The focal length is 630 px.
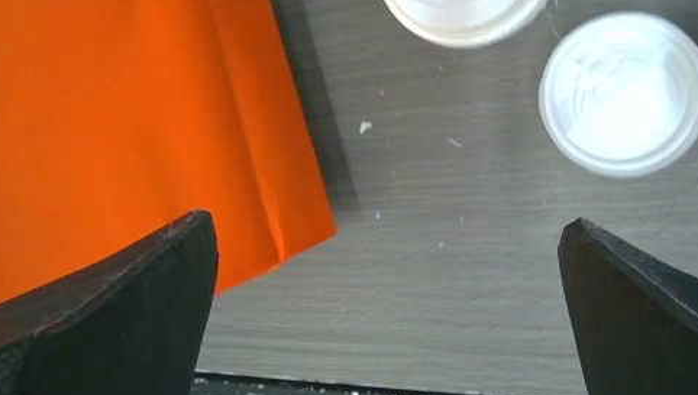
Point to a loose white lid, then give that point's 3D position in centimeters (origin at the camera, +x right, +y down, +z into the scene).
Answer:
[626, 94], at (16.0, -5.9, 34.6)

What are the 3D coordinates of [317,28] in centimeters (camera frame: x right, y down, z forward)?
(-2.1, -12.0, 44.1)

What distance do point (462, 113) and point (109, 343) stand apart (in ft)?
1.109

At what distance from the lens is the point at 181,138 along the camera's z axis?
0.350 metres

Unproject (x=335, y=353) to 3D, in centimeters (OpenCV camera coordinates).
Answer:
(-0.9, 11.7, 48.1)

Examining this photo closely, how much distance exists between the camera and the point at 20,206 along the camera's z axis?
283mm

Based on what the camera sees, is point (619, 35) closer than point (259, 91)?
Yes

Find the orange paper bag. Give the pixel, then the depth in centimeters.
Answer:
(10, 90), 28.7 centimeters

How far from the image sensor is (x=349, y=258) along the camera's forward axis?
0.462 metres

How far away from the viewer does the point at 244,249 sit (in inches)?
14.59

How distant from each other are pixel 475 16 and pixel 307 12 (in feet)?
0.635

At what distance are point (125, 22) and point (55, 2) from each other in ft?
0.119

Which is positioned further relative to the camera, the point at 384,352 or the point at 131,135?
the point at 384,352

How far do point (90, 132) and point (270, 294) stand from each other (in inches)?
8.75

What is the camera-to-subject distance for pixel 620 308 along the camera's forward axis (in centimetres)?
10.7

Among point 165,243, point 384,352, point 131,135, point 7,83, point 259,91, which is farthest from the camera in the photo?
point 384,352

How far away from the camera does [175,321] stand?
129 mm

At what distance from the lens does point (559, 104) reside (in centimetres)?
36.0

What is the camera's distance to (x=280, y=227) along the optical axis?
39.2 centimetres
